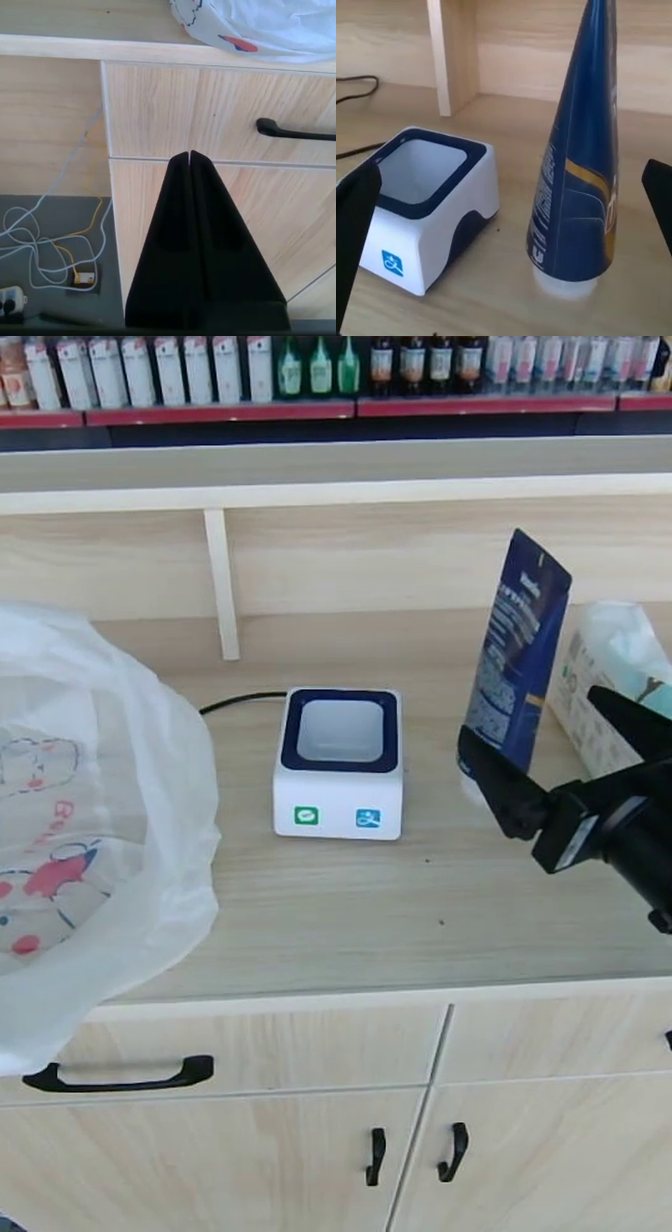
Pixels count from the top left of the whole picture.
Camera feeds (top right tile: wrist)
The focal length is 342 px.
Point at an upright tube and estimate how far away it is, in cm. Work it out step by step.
Pixel: (580, 156)
Edge pixels: (546, 146), (617, 152)
Size in pixels = √((617 − 546)² + (152 − 146)²) = 71 px
Real size ≈ 3.2 cm
Distance = focal length × real size / size in pixels = 342 × 3.2 / 71 = 15.4 cm
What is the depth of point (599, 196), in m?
0.163
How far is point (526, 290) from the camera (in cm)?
23.1
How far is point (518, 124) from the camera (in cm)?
43.9
